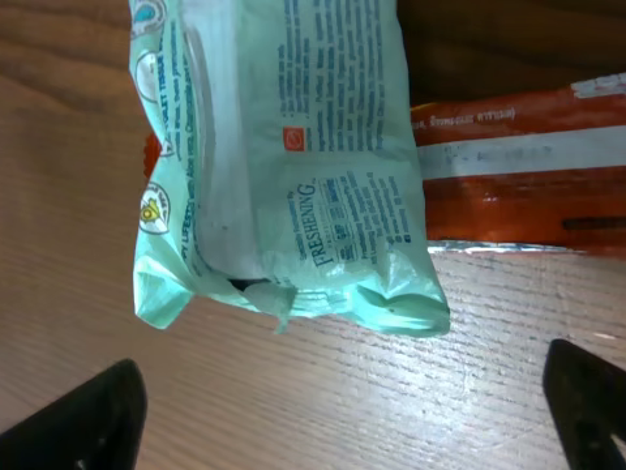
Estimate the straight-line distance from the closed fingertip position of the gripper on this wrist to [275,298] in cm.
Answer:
2.4

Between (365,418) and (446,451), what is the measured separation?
3.2 centimetres

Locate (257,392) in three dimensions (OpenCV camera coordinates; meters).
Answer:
(-0.024, 0.068, 0.184)

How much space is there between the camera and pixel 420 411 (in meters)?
0.153

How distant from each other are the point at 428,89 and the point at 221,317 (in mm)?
121

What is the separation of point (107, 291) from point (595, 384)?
0.660 feet

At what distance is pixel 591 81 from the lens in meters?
0.096

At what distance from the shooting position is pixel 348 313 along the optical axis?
0.104 m

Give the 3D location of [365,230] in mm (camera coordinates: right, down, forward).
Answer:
(11, -1, 89)

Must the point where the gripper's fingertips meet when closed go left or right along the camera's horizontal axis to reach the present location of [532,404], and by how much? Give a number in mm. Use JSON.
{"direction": "right", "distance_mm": 43}

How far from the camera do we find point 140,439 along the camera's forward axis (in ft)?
0.275

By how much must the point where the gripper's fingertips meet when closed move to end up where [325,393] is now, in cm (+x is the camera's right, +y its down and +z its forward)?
(0.1, 2.9, 7.4)

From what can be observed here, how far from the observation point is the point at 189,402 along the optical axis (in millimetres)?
204

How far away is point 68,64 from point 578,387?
0.209 metres

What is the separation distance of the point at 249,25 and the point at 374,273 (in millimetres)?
60

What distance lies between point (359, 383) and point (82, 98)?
16.3 cm

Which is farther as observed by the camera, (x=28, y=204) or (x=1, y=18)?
(x=28, y=204)

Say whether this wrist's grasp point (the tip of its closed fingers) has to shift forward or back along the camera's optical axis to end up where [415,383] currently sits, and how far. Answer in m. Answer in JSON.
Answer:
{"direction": "forward", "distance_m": 0.056}

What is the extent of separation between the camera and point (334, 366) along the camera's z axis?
0.163 meters

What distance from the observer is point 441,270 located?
0.445 ft

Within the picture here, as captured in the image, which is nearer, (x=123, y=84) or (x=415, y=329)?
(x=415, y=329)

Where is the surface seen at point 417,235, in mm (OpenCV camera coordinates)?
(23, 0, 92)

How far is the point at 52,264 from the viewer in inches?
8.66

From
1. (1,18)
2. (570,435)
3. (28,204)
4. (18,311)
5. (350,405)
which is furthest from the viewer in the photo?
(18,311)

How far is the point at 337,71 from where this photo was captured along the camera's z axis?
95 mm

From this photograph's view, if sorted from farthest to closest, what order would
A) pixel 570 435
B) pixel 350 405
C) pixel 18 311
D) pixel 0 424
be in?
pixel 0 424, pixel 18 311, pixel 350 405, pixel 570 435

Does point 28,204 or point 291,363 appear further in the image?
point 28,204
